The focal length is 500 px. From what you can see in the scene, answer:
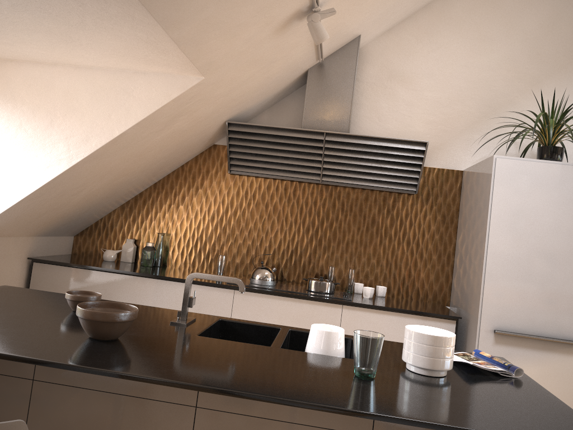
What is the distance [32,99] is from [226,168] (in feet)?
5.20

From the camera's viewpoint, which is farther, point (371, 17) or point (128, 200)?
point (128, 200)

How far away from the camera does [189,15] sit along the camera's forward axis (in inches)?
88.5

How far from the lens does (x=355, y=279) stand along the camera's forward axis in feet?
13.1

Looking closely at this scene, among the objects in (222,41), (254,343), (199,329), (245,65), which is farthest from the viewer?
(245,65)

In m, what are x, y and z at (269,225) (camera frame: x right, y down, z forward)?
(-0.14, 0.26, 4.08)

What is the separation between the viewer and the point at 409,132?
403 centimetres

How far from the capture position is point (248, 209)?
162 inches

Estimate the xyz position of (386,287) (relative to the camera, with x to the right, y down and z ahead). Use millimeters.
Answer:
(801, 746, 3953)

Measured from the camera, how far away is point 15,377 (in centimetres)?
177

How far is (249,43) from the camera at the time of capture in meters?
2.86

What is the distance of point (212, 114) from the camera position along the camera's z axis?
3542mm

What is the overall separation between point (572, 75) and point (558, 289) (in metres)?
1.85

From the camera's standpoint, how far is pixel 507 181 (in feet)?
10.4

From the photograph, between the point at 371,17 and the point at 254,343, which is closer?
the point at 254,343

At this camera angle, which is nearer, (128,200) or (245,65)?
(245,65)

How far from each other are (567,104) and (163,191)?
335 centimetres

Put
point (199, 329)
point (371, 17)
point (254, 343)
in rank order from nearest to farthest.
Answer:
point (199, 329)
point (254, 343)
point (371, 17)

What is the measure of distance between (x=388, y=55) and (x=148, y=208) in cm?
238

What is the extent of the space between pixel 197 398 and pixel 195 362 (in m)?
0.23

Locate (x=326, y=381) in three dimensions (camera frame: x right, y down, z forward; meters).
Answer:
(0.13, 0.59, 1.55)

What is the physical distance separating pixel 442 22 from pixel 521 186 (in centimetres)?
165

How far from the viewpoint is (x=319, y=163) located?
3.93 m
